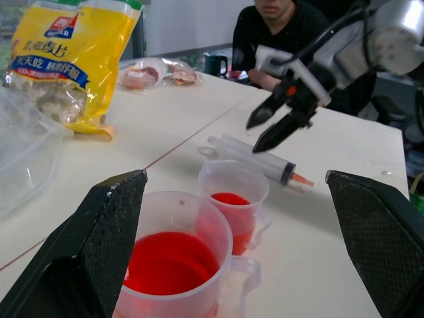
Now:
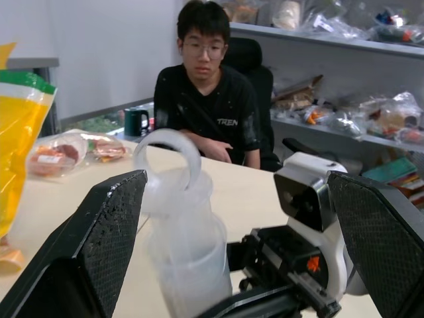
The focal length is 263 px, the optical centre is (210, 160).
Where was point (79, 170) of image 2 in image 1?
[158, 88]
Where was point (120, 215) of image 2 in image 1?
on the gripper
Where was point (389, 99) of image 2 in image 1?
out of view
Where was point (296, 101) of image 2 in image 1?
hidden
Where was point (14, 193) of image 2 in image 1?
[110, 86]
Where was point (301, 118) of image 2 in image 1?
hidden
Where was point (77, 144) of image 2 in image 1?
[157, 66]
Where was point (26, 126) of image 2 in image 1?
[120, 35]
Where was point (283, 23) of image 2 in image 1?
out of view
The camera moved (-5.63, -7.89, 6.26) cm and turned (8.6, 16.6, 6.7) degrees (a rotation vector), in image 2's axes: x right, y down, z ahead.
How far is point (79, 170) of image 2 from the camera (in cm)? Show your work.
Match in image 1: (158, 88)
Lens distortion: small
Corrected for the turn = (158, 88) rotated by (-8.6, -16.6, -6.7) degrees = (68, 135)
Parallax in y = 135 - 170 = -35 px
Pixels from centre = 135 - 160 = -25 px
Depth = (focal length * move down - pixels from centre * move ahead) / parallax = (263 * (-7.89) - (-25) * 6.26) / (-35) = (-2075.07 - (-156.5)) / (-35) = -1918.57 / (-35) = 54.8 cm
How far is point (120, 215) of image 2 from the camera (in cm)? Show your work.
Match in image 1: it moves with the camera, so can't triangulate
Estimated depth ≈ 7.8 cm
